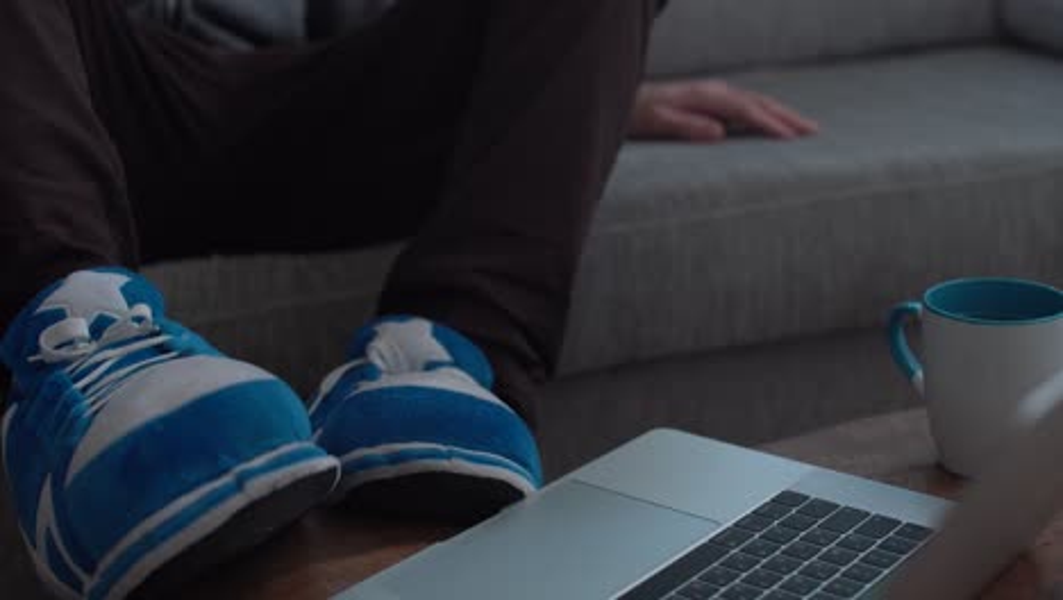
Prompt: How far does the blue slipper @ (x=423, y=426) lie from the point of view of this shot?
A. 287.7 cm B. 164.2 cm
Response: B

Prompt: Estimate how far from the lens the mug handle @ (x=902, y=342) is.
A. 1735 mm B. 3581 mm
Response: A

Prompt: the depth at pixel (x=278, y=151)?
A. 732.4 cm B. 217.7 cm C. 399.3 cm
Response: B

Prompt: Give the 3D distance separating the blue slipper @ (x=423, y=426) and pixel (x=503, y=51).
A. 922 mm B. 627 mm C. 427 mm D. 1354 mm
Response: C

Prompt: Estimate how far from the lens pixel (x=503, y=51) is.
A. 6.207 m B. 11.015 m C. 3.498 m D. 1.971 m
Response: D

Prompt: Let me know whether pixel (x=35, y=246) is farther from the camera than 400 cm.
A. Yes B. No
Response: B

